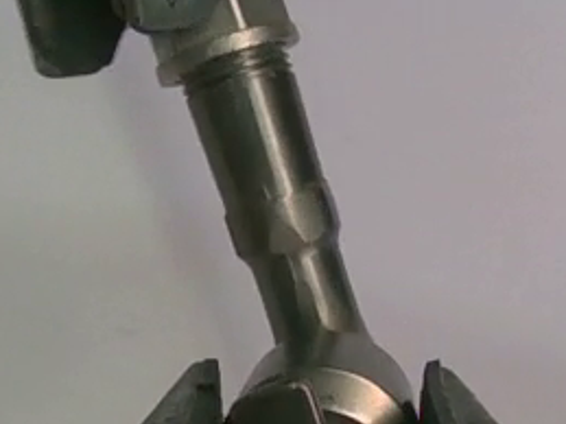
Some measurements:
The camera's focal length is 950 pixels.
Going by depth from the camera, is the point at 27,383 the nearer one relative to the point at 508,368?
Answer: yep
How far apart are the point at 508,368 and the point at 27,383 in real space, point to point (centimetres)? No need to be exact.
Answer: 37cm
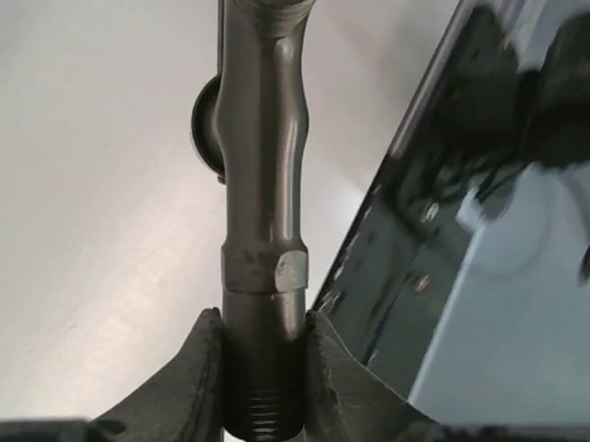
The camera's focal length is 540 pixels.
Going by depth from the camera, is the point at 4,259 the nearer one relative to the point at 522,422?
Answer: yep
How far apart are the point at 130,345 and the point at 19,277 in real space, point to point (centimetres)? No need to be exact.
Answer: 7cm
